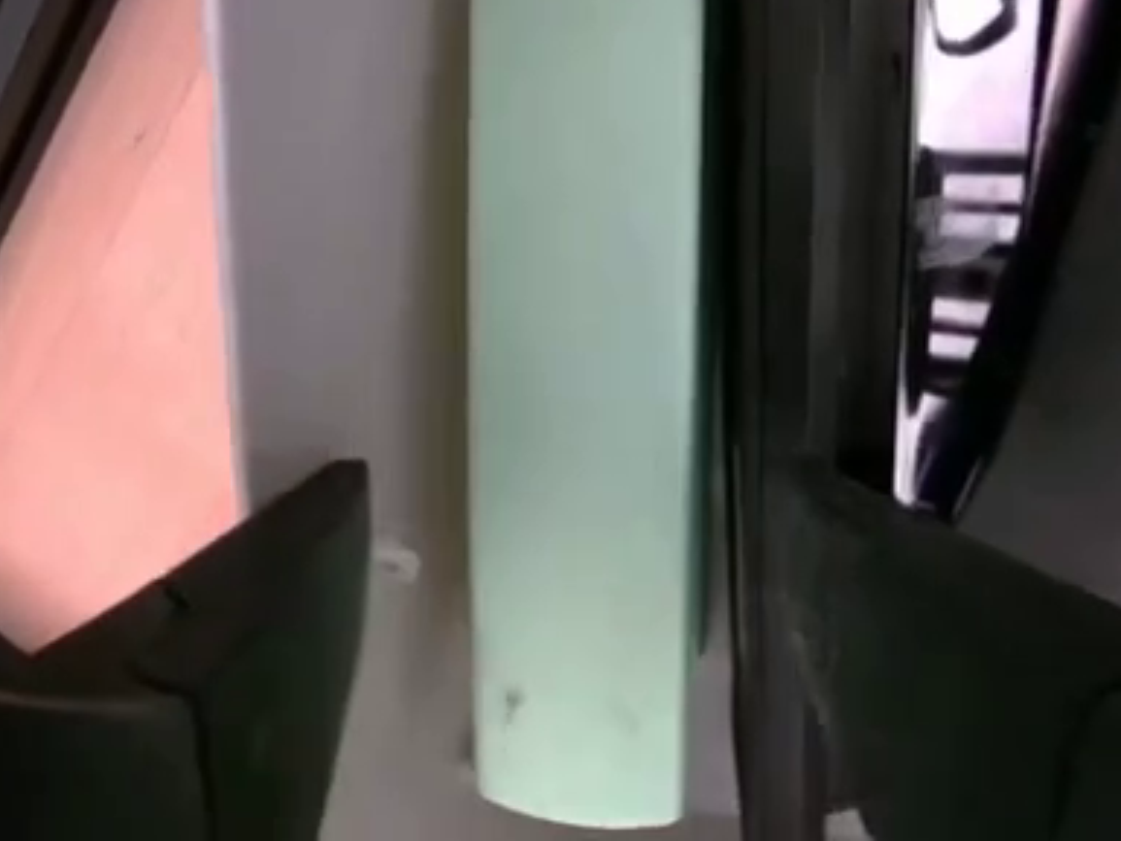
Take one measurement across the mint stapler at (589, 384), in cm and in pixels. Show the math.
True size ≈ 2.8 cm
Edges: (467, 384), (708, 384)
Size in pixels = 708 - 467 = 241 px
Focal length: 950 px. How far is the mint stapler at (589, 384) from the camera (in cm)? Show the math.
Distance = focal length * true size / size in pixels = 950 * 2.8 / 241 = 11.0 cm
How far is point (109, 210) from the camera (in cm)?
17.9
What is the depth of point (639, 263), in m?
0.106
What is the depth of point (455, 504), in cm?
12.7
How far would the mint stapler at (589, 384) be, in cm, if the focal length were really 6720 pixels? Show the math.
Distance = focal length * true size / size in pixels = 6720 * 2.8 / 241 = 78.1 cm
